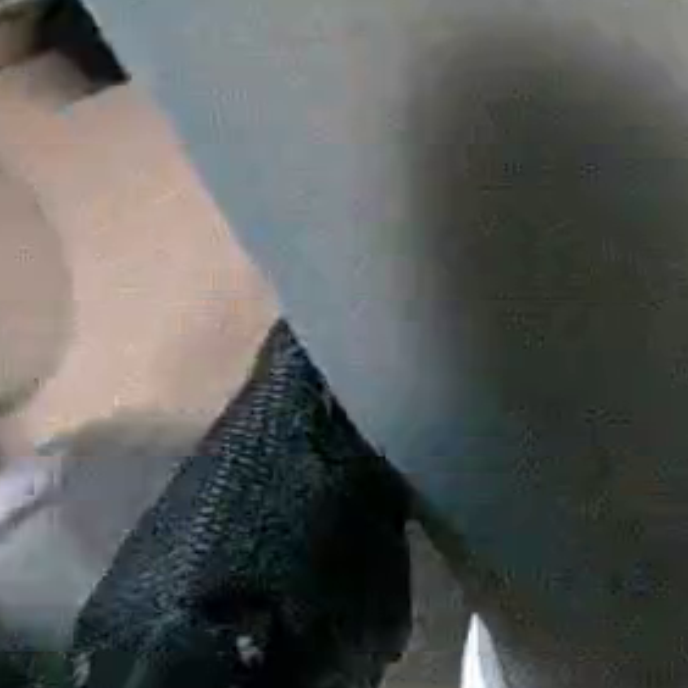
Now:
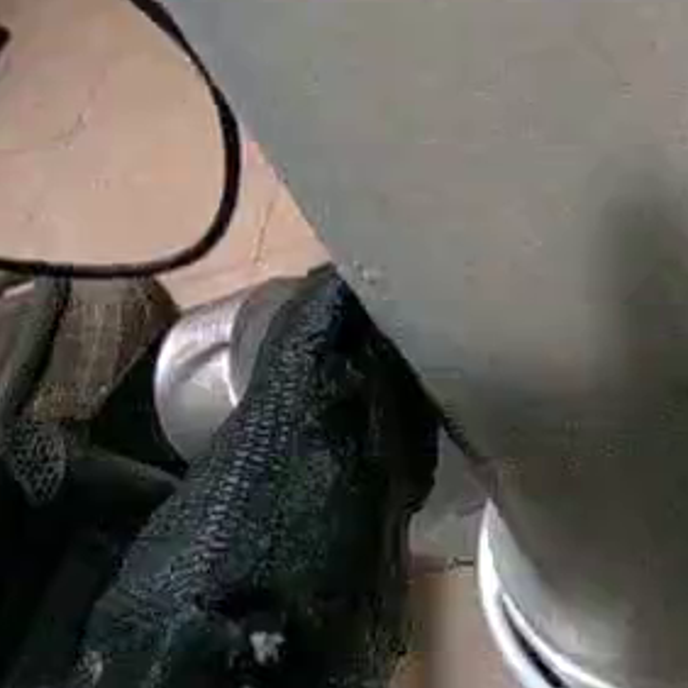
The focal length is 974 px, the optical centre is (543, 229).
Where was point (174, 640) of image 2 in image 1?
on the gripper
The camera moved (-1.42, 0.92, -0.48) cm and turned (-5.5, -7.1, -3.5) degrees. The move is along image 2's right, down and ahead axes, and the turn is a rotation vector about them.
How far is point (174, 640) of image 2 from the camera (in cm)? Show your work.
In image 1: it moves with the camera, so can't triangulate
Estimated depth: about 6.3 cm
